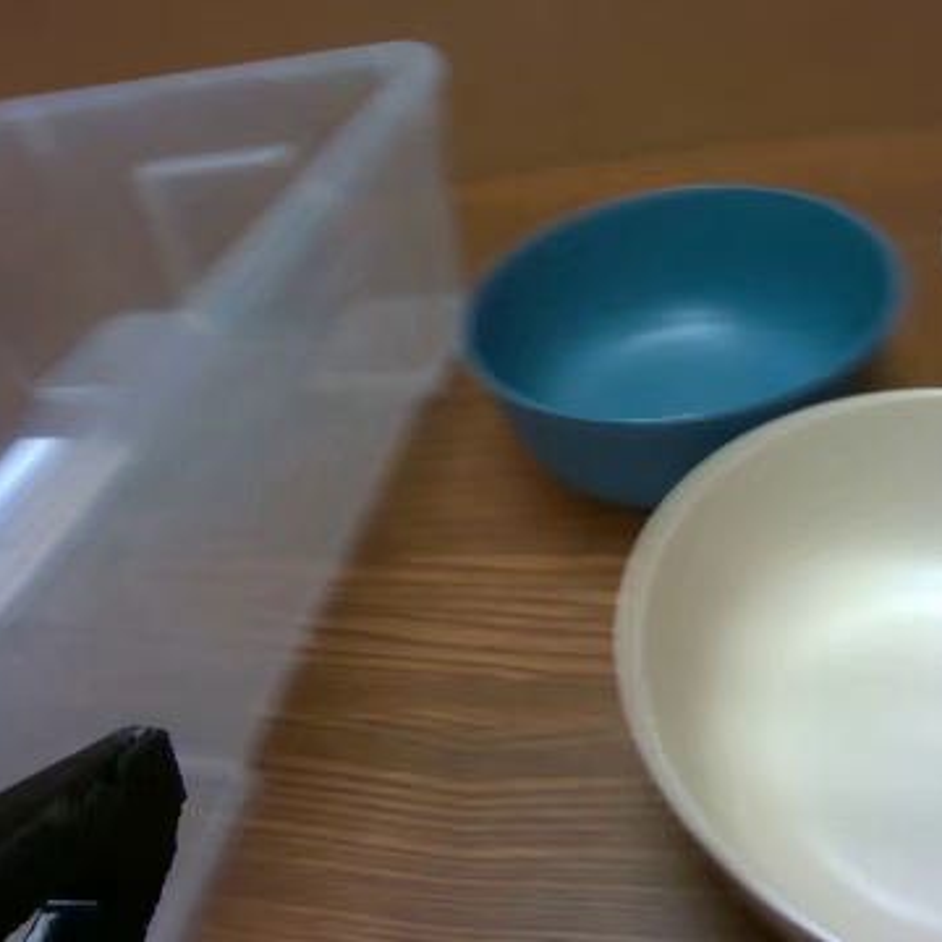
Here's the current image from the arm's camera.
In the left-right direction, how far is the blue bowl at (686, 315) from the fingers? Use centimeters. right: 5.3 centimeters
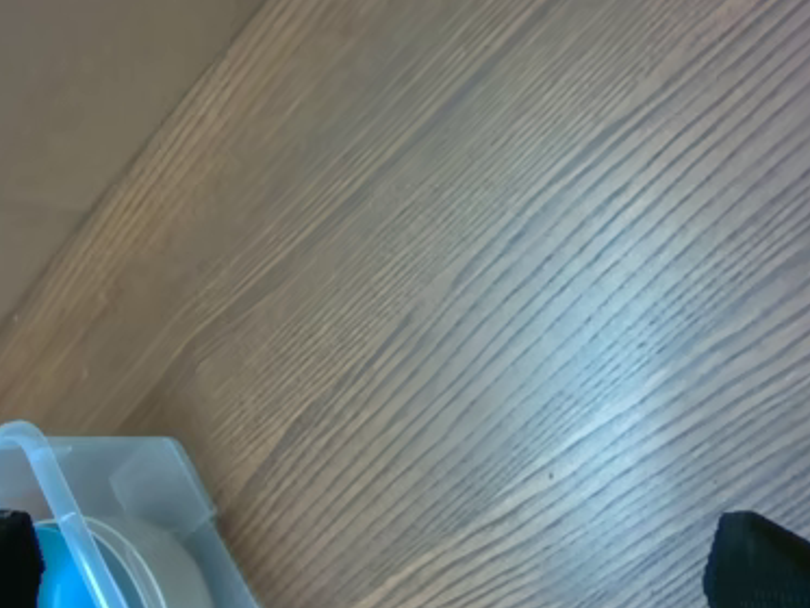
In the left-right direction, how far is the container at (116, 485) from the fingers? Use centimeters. left: 17.5 centimeters
